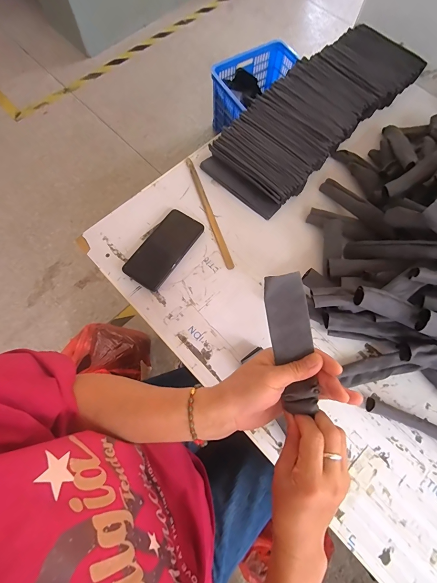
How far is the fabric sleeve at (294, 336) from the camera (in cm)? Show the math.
Edges: (280, 275), (304, 415)
Physical size across the line of sight ≈ 15.5 cm
Size in pixels = sqrt((304 - 280)^2 + (415 - 275)^2) = 142 px
Focal length ≈ 290 px
Depth = focal length * physical size / size in pixels = 290 * 15.5 / 142 = 31.7 cm
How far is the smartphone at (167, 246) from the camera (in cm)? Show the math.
Edges: (188, 216), (137, 282)
Physical size across the line of sight ≈ 16.1 cm
Size in pixels = sqrt((188 - 137)^2 + (282 - 216)^2) = 83 px
Depth = focal length * physical size / size in pixels = 290 * 16.1 / 83 = 56.3 cm
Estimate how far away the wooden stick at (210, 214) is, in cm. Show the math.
Edges: (187, 158), (231, 269)
Physical size across the line of sight ≈ 24.3 cm
Size in pixels = sqrt((231 - 187)^2 + (269 - 158)^2) = 119 px
Depth = focal length * physical size / size in pixels = 290 * 24.3 / 119 = 59.2 cm
